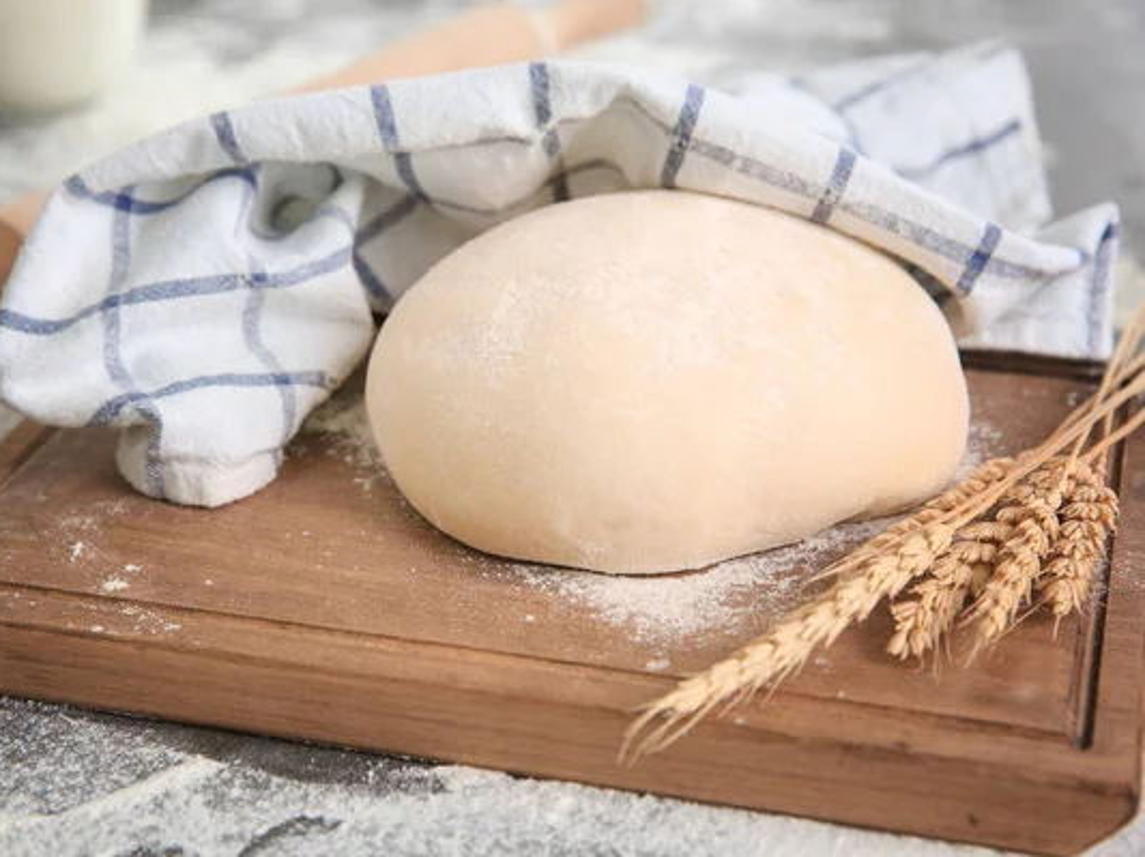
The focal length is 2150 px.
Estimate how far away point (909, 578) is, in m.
0.617
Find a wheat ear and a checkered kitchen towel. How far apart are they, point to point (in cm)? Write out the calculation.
Wheat ear: pixel (785, 645), depth: about 58.5 cm
Checkered kitchen towel: pixel (462, 155), depth: about 71.7 cm
Gap in the image plane: about 17.5 cm
Depth gap = 71.7 - 58.5 = 13.2 cm
Total distance = sqrt(gap in the image plane^2 + depth gap^2) = sqrt(17.5^2 + 13.2^2) = 21.9 cm
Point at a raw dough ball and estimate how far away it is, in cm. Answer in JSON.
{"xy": [664, 385], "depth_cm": 63.8}
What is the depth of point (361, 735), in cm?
63.2
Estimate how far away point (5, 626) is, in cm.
64.5
